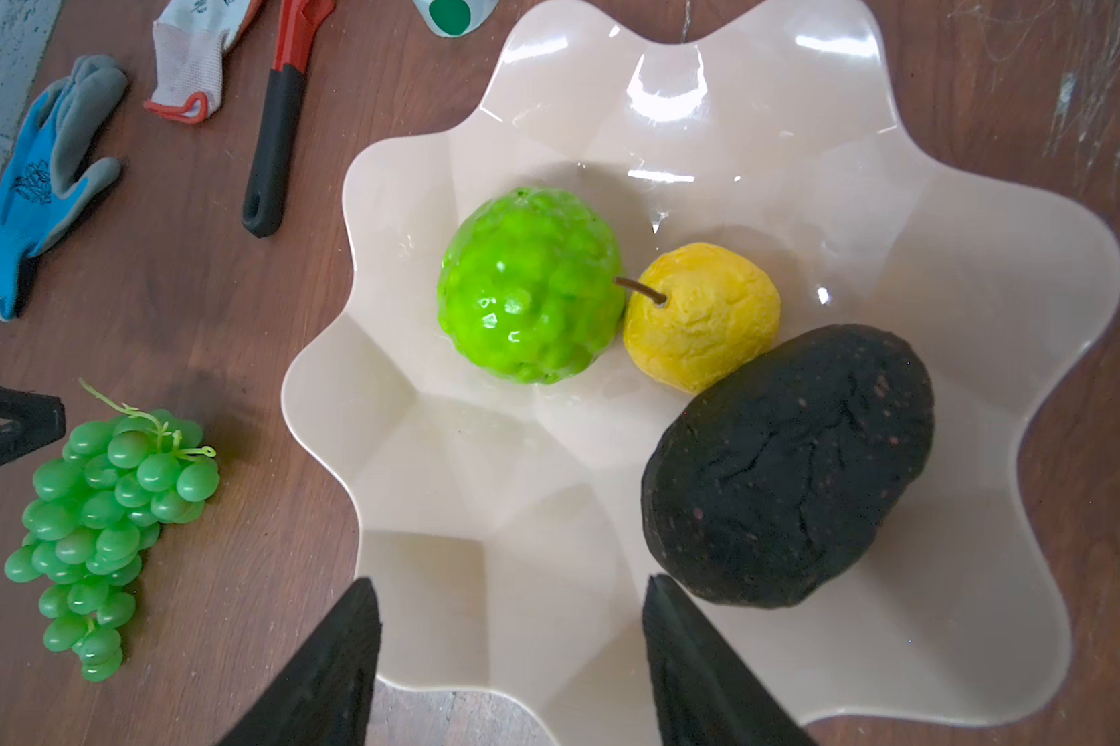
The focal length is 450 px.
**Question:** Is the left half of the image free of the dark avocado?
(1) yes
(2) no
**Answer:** 1

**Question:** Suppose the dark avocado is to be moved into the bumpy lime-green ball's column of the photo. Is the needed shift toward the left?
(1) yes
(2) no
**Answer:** 1

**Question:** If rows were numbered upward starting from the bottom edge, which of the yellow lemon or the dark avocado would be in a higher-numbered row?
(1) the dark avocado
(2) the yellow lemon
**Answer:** 2

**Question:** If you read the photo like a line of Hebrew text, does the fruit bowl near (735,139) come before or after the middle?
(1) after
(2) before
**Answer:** 2

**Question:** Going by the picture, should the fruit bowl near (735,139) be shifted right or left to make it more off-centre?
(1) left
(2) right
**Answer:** 2

